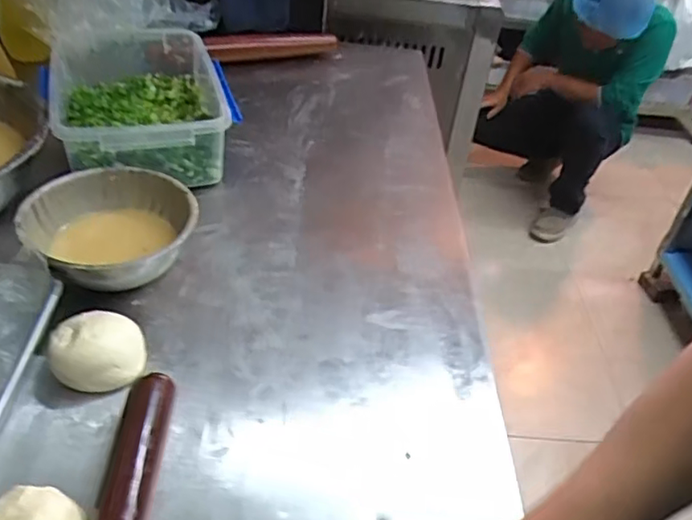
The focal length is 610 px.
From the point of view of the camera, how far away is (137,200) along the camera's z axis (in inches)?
27.86

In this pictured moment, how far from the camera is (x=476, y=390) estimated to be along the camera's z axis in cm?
57.9

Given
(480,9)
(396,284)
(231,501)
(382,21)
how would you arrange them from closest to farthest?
(231,501) → (396,284) → (480,9) → (382,21)

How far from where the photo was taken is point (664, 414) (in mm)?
377

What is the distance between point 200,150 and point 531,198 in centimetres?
202.3

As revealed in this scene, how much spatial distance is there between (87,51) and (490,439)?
0.879m

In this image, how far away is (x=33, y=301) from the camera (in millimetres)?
590

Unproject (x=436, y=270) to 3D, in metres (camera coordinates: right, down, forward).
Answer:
(0.104, 0.013, 0.708)

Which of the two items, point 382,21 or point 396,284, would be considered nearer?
point 396,284

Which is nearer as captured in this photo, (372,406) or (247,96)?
(372,406)

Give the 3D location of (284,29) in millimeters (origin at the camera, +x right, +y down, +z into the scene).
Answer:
(-136, -506, 1345)

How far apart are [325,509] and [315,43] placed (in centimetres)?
100.5

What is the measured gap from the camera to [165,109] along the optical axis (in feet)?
3.148

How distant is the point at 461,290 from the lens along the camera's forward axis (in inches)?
27.05

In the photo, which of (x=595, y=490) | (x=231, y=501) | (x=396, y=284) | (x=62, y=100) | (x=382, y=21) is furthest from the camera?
(x=382, y=21)

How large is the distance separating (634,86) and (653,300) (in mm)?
710

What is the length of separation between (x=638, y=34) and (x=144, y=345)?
189.6 centimetres

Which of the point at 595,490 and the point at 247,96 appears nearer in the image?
the point at 595,490

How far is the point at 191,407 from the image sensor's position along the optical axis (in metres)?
0.546

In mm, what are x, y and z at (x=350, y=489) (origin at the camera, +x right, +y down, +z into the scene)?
(3, 184, 493)

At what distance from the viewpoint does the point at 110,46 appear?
987mm

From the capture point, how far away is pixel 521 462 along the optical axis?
4.715 ft

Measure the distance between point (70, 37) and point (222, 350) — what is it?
2.276ft
